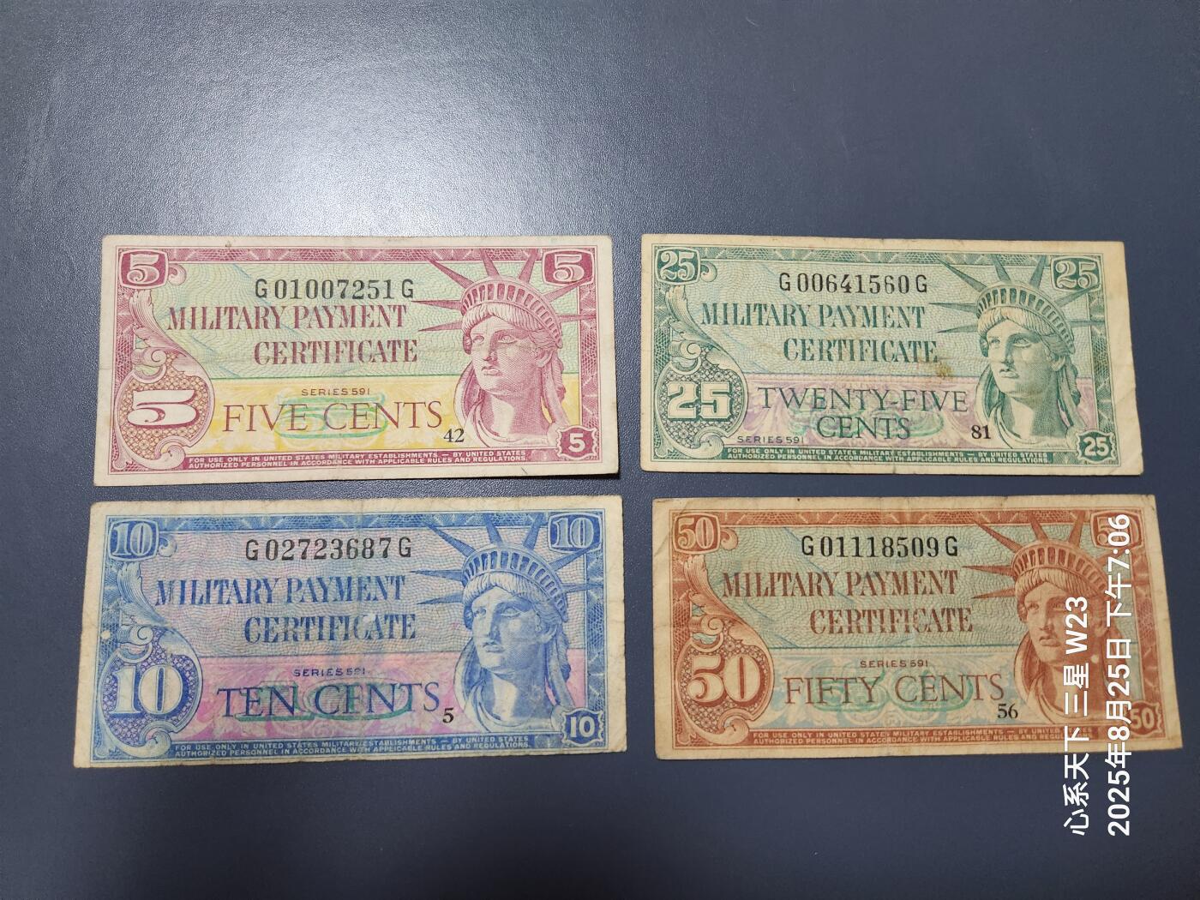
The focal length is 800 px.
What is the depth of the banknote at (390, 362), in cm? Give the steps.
Endpoints: (98, 362), (615, 362)
Physical span ~ 11.1 cm
Span in pixels = 615 - 98 = 517 px
Distance = focal length * physical span / span in pixels = 800 * 11.1 / 517 = 17.2 cm
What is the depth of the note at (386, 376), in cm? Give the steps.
Endpoints: (101, 360), (613, 360)
Physical span ~ 11.0 cm
Span in pixels = 613 - 101 = 512 px
Distance = focal length * physical span / span in pixels = 800 * 11.0 / 512 = 17.2 cm
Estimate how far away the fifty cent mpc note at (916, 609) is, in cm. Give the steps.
Endpoints: (653, 629), (1170, 626)
Physical span ~ 10.9 cm
Span in pixels = sqrt((1170 - 653)**2 + (629 - 626)**2) = 517 px
Distance = focal length * physical span / span in pixels = 800 * 10.9 / 517 = 16.9 cm
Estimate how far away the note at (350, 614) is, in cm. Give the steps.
Endpoints: (80, 635), (624, 625)
Physical span ~ 11.2 cm
Span in pixels = sqrt((624 - 80)**2 + (635 - 625)**2) = 544 px
Distance = focal length * physical span / span in pixels = 800 * 11.2 / 544 = 16.5 cm
